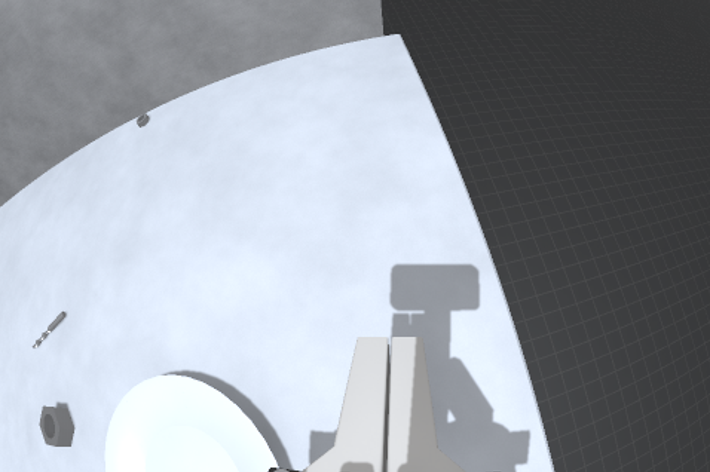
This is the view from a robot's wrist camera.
Q1. What's the horizontal offset of the nut located at (61, 426) from the tool tip in this view? Reply in plain English.
A1. About 0.261 m left, I think.

Q2. Give me the fingertip distance to the drill bit located at (51, 328). Reply in plain English.
A2. roughly 0.321 m

Q3. What planar move lines the claw up with the plate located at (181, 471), no forward motion? Reply in plain English.
A3. The move is 0.136 m left and 0.113 m down.

